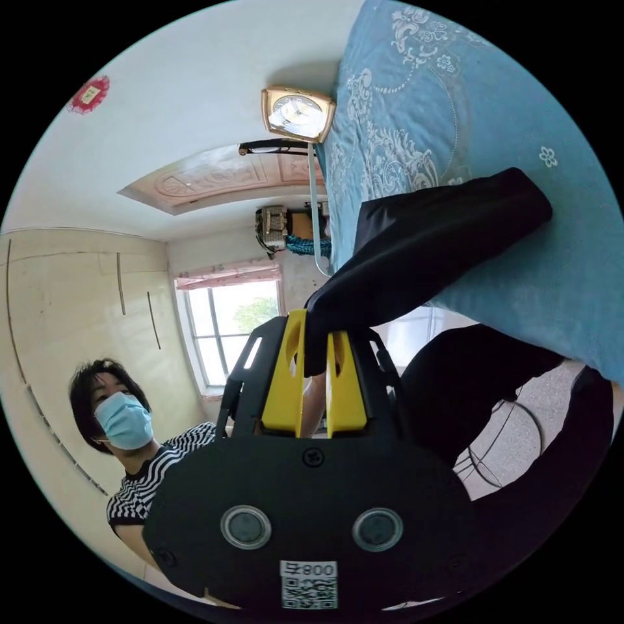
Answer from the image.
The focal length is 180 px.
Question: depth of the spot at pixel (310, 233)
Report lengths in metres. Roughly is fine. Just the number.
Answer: 2.5

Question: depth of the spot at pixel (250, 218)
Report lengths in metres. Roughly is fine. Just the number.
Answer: 2.7

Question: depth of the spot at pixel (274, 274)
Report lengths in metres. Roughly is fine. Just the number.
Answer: 3.2

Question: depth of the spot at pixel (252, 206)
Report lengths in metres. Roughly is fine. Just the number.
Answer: 2.2

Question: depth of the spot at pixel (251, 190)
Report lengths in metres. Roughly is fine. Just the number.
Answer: 1.9

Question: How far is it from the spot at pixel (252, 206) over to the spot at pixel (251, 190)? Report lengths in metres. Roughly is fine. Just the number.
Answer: 0.3

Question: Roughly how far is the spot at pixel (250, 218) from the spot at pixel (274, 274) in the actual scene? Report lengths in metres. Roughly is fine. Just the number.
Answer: 1.1

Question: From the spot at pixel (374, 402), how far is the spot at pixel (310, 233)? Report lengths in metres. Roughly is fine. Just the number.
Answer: 2.8

